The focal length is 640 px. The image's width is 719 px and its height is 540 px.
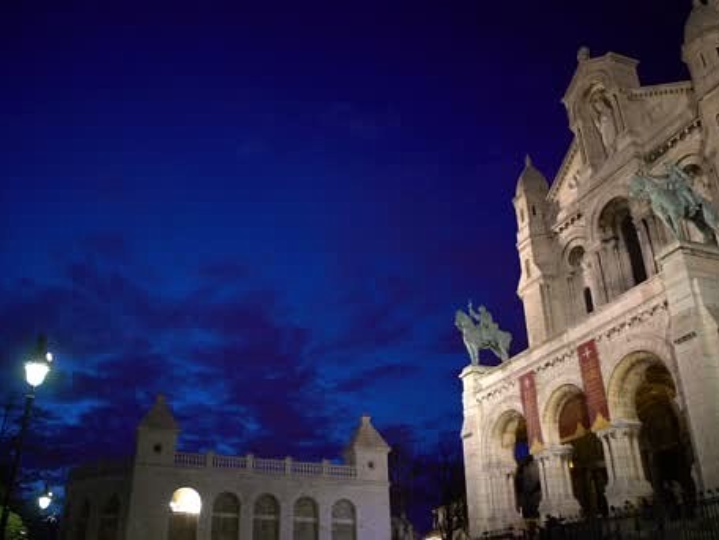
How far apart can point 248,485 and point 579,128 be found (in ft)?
100

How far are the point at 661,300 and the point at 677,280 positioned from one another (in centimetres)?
111

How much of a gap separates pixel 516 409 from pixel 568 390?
126 inches

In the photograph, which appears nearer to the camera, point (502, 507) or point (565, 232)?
point (502, 507)

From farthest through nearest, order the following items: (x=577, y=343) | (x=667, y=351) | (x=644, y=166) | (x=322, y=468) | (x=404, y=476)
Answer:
1. (x=404, y=476)
2. (x=322, y=468)
3. (x=644, y=166)
4. (x=577, y=343)
5. (x=667, y=351)

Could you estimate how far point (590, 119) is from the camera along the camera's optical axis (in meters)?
33.7

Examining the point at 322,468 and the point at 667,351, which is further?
the point at 322,468

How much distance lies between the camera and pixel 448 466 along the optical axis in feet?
216

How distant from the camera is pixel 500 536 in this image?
22.5 metres

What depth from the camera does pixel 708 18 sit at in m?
27.4

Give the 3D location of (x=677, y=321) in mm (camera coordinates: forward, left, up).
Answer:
(19634, -9397, -1518)

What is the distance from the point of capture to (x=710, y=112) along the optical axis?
25.6 meters

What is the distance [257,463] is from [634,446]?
1143 inches

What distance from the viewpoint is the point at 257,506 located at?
4381cm

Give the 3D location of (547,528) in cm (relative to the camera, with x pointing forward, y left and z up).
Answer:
(2022, -580, -796)

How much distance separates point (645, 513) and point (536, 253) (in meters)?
18.2

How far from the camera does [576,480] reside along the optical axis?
2926 cm

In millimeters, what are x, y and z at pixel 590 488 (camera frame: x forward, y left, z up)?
(28636, -10031, -9511)

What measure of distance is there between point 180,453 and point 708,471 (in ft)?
109

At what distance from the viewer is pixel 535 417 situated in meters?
26.0

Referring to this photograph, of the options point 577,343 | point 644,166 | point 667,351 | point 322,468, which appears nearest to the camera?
point 667,351

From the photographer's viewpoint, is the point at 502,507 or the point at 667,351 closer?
the point at 667,351

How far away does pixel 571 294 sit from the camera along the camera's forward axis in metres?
32.8
